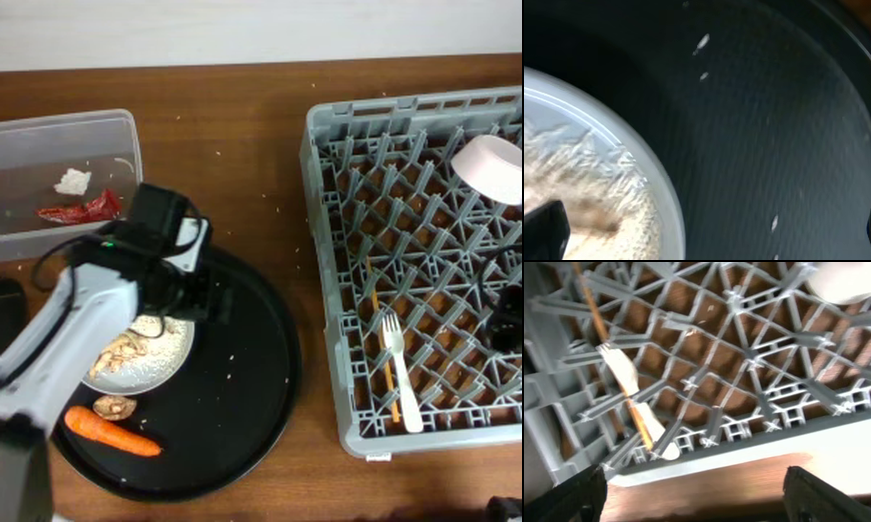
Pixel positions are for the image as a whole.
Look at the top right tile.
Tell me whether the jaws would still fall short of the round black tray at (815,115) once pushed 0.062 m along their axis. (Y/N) Y
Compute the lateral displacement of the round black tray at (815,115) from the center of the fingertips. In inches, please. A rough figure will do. That's 2 in right.
